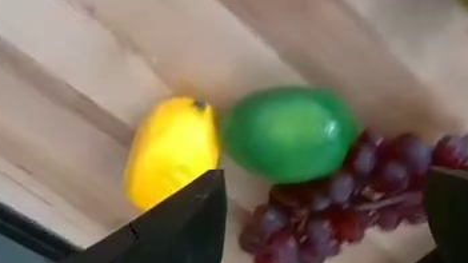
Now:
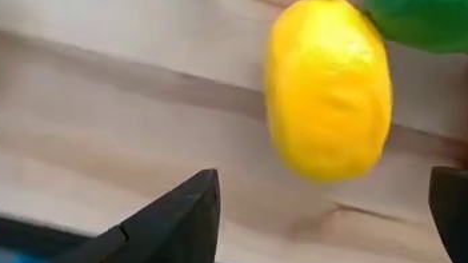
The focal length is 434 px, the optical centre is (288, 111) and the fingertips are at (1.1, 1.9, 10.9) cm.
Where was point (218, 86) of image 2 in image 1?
[102, 112]
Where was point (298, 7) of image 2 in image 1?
[178, 106]
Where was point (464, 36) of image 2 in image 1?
[267, 174]
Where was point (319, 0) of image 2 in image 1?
[193, 111]
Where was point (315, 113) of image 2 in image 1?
[156, 179]
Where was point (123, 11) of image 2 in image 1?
[53, 32]
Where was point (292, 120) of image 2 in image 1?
[141, 175]
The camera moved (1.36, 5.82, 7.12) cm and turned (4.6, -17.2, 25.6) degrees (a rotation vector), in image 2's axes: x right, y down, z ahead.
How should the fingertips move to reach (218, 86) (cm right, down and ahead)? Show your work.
Same point in image 1: (102, 112)
Lens distortion: small
Without the rotation = (102, 112) rotated by (-4.6, 17.2, -25.6) degrees = (262, 192)
Parallax in y = 192 − 86 = 106 px
Pixels from centre = 192 − 111 = 81 px
Depth = (focal length × move down − pixels from centre × move ahead) / parallax = (434 × 5.82 − 81 × 7.12) / 106 = (2525.88 − 576.72) / 106 = 1949.16 / 106 = 18.4 cm
Right of the camera = (x − centre x) × depth / focal length = (218 − 288) × 18.4 / 434 = -3.0 cm
Down from the camera = (y − centre y) × depth / focal length = (86 − 111) × 18.4 / 434 = -1.1 cm
From the fingertips = (right, down, depth) − fingertips = (-3.0, -1.1, 18.4) − (1.1, 1.9, 10.9) = (-4.1, -3.0, 7.5) cm
Would the fingertips close on that exact spot? no
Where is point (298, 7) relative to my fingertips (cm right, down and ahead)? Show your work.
Same point in image 1: (178, 106)
Lens distortion: small
Without the rotation = (178, 106) rotated by (-4.6, 17.2, -25.6) degrees = (322, 158)
Parallax in y = 158 − 7 = 151 px
Pixels from centre = 158 − 111 = 47 px
Depth = (focal length × move down − pixels from centre × move ahead) / parallax = (434 × 5.82 − 47 × 7.12) / 151 = (2525.88 − 334.64) / 151 = 2191.24 / 151 = 14.5 cm
Right of the camera = (x − centre x) × depth / focal length = (298 − 288) × 14.5 / 434 = 0.3 cm
Down from the camera = (y − centre y) × depth / focal length = (7 − 111) × 14.5 / 434 = -3.5 cm
From the fingertips = (right, down, depth) − fingertips = (0.3, -3.5, 14.5) − (1.1, 1.9, 10.9) = (-0.8, -5.4, 3.6) cm
Would the fingertips close on that exact spot? no
